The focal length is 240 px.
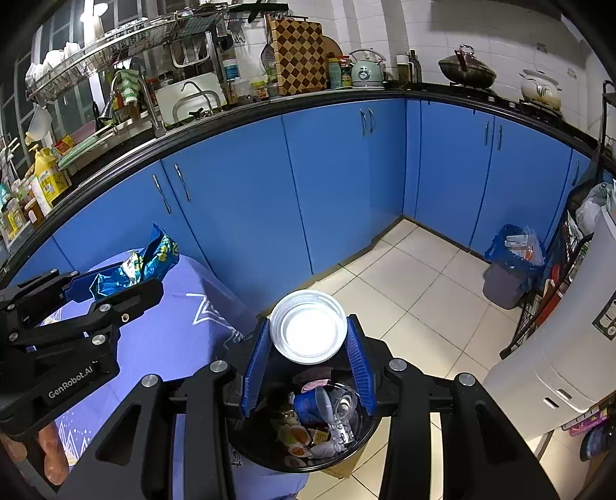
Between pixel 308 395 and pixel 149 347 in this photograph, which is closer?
pixel 149 347

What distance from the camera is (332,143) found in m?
0.759

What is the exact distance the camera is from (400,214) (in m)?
1.320

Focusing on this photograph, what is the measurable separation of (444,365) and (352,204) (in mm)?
747

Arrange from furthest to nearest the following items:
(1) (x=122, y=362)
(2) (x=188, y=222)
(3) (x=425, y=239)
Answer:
1. (3) (x=425, y=239)
2. (2) (x=188, y=222)
3. (1) (x=122, y=362)

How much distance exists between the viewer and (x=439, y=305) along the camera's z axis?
2.910 ft

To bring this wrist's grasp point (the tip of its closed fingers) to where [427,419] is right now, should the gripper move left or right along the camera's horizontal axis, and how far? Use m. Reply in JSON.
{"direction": "right", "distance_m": 0.033}

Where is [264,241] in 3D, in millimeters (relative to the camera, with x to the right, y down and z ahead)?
(-148, -69, 800)

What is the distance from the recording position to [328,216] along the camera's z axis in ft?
3.062

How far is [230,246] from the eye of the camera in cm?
72.3

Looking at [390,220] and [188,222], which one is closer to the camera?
[188,222]

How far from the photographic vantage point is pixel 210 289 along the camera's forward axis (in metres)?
0.344

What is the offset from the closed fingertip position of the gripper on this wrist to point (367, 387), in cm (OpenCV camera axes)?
(2.0, 0.8, -5.6)

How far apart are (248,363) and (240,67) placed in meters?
1.273

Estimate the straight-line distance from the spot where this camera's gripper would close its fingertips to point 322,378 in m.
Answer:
0.399

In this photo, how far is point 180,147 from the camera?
484 mm

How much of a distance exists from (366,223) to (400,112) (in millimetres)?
584

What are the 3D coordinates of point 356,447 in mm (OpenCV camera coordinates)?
(51, 196, 189)

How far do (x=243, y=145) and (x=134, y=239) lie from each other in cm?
39.6

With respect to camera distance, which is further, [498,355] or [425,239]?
[425,239]

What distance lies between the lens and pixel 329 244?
1.020 meters

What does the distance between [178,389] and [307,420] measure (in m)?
0.402

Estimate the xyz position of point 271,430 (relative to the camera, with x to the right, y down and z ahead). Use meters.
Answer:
(-0.067, 0.316, 0.355)

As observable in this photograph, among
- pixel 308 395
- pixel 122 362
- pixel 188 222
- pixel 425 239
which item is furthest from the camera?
pixel 425 239

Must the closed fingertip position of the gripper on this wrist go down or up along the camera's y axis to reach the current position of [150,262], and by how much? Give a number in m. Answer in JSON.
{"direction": "up", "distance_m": 0.036}

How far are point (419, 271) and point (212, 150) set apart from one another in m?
1.002

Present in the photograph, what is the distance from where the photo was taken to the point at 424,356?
0.741 metres
